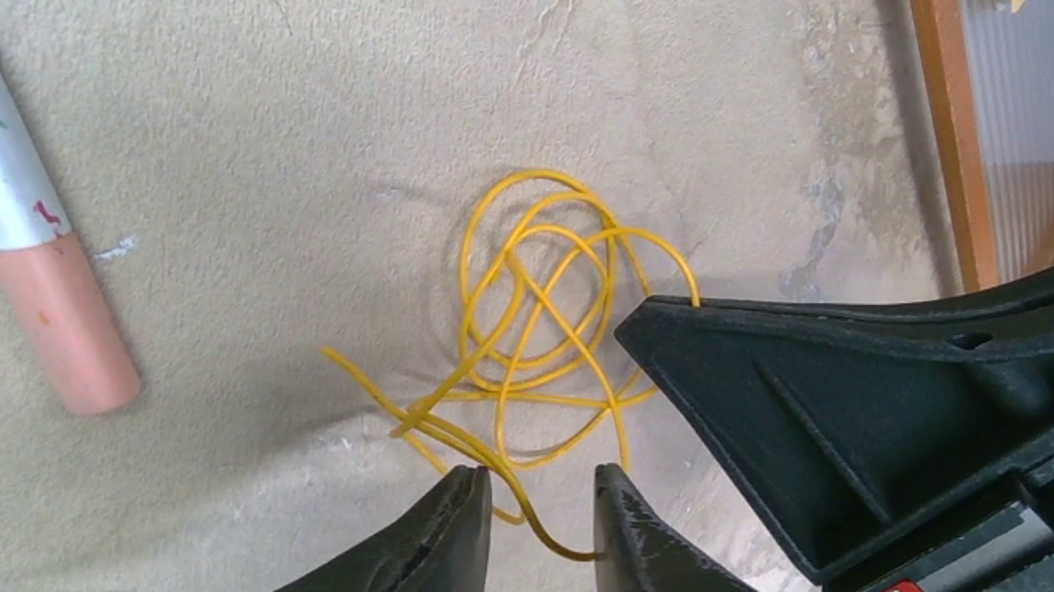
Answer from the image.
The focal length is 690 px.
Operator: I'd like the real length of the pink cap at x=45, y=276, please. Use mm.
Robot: Estimated 30 millimetres.
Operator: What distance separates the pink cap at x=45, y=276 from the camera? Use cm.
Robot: Maybe 11.1 centimetres.
